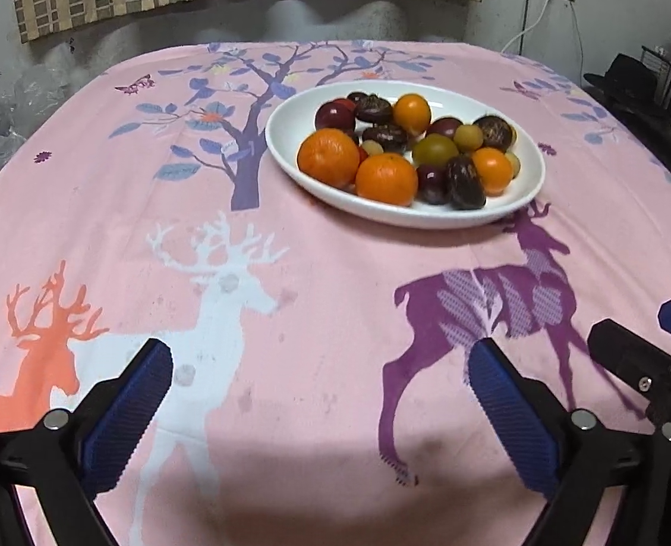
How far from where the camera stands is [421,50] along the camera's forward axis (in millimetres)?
569

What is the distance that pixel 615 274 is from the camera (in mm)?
231

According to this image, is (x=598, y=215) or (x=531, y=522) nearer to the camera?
(x=531, y=522)

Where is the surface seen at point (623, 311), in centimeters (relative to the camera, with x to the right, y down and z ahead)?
(21.7, 3.4, 21.2)

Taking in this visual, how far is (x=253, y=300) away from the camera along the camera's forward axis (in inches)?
8.60

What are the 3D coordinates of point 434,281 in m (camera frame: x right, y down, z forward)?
(0.064, 0.006, 0.232)

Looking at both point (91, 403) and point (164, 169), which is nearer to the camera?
point (91, 403)

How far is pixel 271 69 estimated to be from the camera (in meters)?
0.463

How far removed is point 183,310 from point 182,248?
0.180ft

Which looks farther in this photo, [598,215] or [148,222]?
[598,215]

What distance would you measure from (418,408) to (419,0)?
1106 mm

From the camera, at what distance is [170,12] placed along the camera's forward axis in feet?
2.587

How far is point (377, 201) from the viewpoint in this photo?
0.248 metres

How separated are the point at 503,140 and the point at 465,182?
8.0 centimetres

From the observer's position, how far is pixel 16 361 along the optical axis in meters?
0.161

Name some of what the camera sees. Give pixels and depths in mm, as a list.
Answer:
- white oval plate (282, 130): 313 mm
- pink tablecloth (325, 279): 230 mm

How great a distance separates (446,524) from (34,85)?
1348 millimetres

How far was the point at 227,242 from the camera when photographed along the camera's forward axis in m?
0.250
